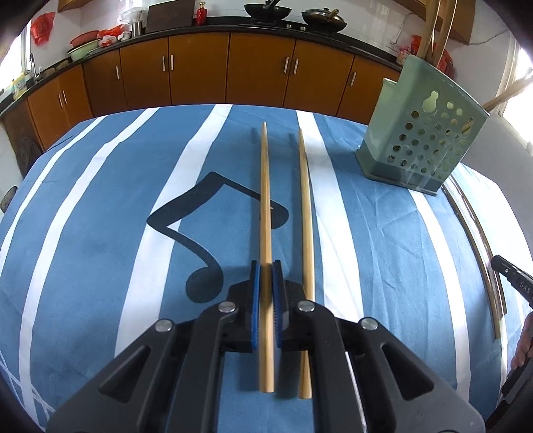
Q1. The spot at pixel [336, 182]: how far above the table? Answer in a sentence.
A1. Measured up from the table, the spot at pixel [336, 182] is at 0.0 inches.

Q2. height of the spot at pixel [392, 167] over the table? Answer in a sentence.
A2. Measured up from the table, the spot at pixel [392, 167] is at 0.8 inches.

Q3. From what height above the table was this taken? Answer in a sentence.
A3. The camera is 4.8 inches above the table.

